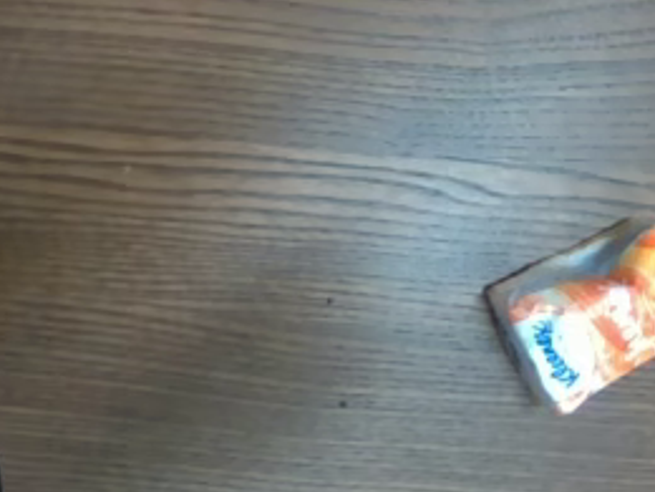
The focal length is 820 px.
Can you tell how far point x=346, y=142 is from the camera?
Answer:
34.1 cm
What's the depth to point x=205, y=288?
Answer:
34.0 cm
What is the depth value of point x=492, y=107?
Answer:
34.3 cm
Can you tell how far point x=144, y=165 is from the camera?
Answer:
33.7 cm
